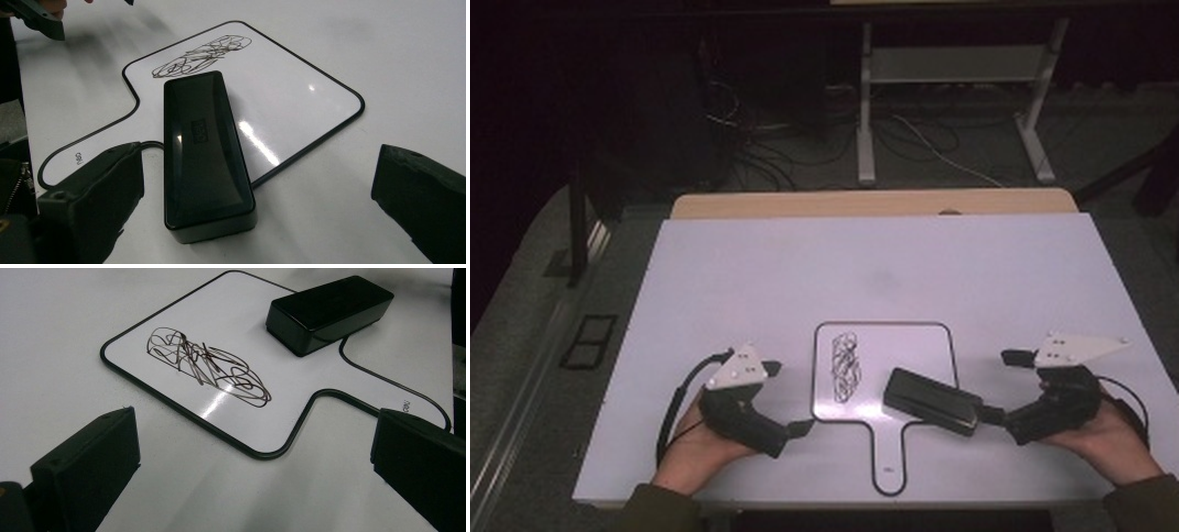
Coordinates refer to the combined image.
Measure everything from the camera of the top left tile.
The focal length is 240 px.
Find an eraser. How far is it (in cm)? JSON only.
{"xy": [206, 153], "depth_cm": 14.9}
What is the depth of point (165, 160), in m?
0.15
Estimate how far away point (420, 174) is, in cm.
7.0
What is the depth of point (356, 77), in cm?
22.5
